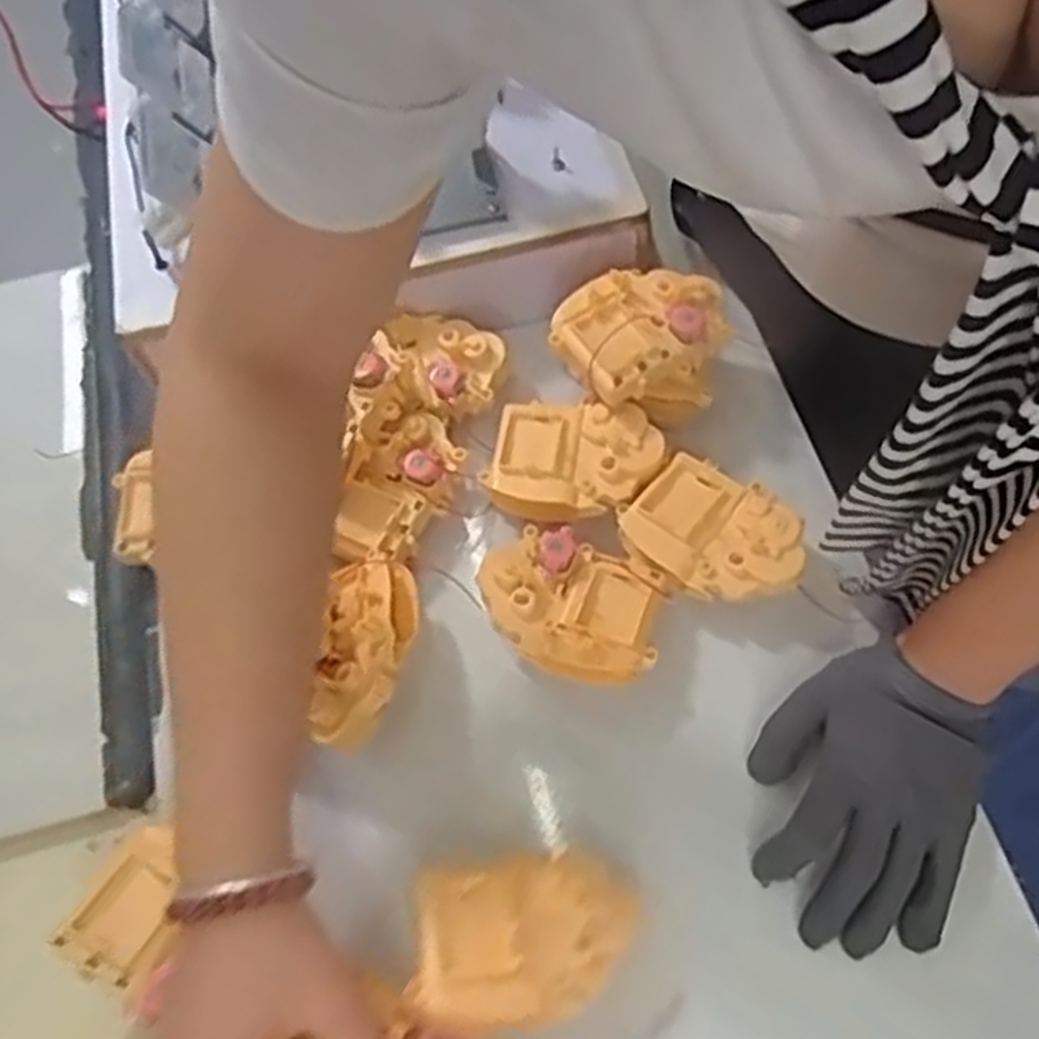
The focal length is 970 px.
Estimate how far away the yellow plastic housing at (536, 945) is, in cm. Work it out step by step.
Edge pixels: (415, 922), (641, 922)
Real size ≈ 10.1 cm
Size in pixels = 641 − 415 = 226 px
Depth = focal length × real size / size in pixels = 970 × 10.1 / 226 = 43.3 cm
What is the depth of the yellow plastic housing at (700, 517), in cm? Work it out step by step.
Edge pixels: (650, 482), (795, 585)
Real size ≈ 9.9 cm
Size in pixels = √((795 − 650)² + (585 − 482)²) = 178 px
Depth = focal length × real size / size in pixels = 970 × 9.9 / 178 = 53.9 cm
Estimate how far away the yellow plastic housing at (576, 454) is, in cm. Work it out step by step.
Edge pixels: (491, 461), (667, 461)
Real size ≈ 10.1 cm
Size in pixels = 667 − 491 = 176 px
Depth = focal length × real size / size in pixels = 970 × 10.1 / 176 = 55.7 cm
